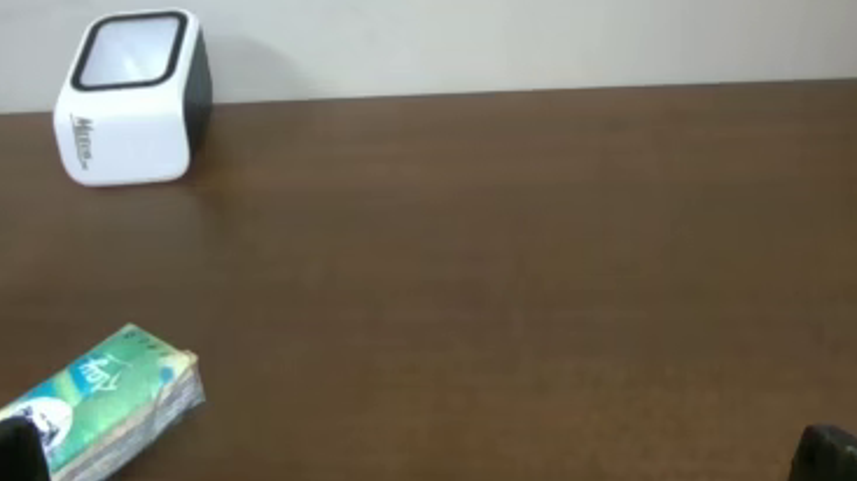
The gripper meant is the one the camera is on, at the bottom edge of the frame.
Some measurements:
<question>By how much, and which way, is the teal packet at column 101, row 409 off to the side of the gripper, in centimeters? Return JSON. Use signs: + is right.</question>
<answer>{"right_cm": -12.8}</answer>
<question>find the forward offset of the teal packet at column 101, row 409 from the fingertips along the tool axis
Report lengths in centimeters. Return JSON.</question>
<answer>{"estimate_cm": 16.7}</answer>
